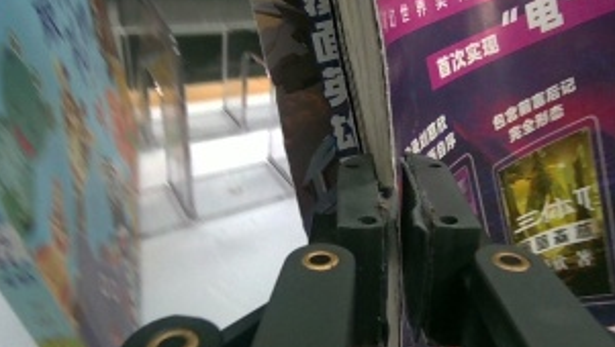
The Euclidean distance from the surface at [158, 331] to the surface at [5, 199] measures 0.07 m.
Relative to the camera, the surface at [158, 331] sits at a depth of 0.06 m.
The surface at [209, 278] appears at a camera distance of 0.26 m.
